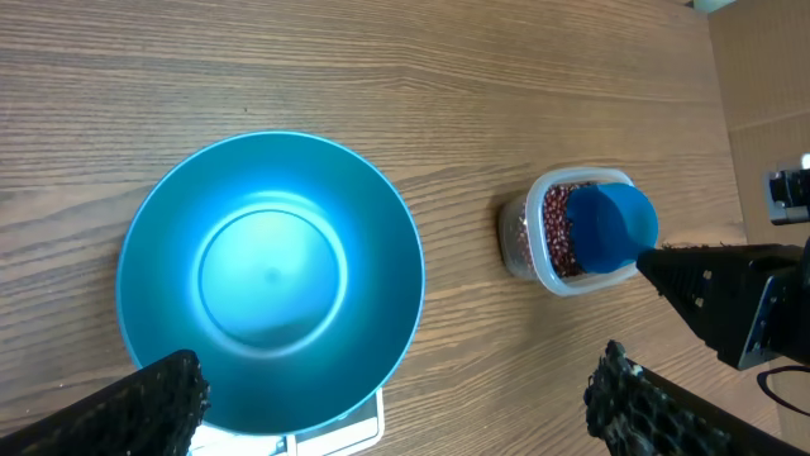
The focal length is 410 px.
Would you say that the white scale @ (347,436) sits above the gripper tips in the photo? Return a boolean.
False
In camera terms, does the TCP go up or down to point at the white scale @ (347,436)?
Down
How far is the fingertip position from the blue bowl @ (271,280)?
21.9 cm
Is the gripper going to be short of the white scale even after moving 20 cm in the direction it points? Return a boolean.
False
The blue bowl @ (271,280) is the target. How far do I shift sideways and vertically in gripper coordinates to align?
Left 9.6 cm and down 9.0 cm
